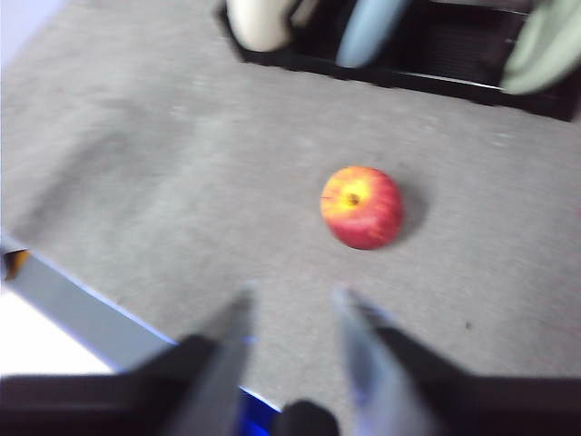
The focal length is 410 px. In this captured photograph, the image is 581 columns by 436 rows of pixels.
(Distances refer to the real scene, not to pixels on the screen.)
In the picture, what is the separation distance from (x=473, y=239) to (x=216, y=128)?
0.328 m

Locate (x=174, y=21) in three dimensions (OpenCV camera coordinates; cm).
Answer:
(-19.4, -30.8, 64.8)

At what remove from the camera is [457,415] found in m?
0.061

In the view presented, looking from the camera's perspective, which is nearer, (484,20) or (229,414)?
(229,414)

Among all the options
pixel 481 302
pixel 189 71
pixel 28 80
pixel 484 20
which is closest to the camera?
pixel 481 302

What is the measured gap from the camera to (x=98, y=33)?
2.309 feet

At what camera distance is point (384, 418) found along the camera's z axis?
3.57 inches

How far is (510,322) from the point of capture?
324mm

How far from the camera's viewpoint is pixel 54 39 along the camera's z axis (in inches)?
29.25

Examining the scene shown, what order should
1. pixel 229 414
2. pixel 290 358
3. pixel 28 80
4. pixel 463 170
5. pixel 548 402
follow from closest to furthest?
1. pixel 548 402
2. pixel 229 414
3. pixel 290 358
4. pixel 463 170
5. pixel 28 80

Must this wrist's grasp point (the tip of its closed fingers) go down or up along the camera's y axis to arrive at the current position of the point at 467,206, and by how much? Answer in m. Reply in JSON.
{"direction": "up", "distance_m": 0.035}

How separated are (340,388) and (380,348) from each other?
27.7 cm

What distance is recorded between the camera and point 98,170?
0.551 m

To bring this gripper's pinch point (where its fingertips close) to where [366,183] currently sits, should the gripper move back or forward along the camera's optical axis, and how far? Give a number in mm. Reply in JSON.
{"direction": "forward", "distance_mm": 208}

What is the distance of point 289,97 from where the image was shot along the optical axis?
1.645 ft

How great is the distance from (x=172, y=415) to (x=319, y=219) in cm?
35.2

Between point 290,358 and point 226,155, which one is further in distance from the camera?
point 226,155

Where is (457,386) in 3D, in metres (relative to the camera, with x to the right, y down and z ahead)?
(0.024, 0.025, 0.061)

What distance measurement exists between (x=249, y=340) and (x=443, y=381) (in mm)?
70

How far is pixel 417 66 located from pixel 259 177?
0.694 ft

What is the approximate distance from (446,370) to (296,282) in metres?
0.316

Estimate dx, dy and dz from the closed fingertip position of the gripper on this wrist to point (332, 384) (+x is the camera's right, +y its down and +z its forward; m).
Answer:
(0.030, 0.116, 0.212)

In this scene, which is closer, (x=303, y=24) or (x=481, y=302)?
(x=481, y=302)

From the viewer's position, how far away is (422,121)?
42.8 centimetres

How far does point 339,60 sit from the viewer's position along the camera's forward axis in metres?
0.419

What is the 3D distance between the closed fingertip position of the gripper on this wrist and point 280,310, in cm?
26.2

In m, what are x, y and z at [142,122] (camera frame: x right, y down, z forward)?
(-0.213, -0.130, 0.566)
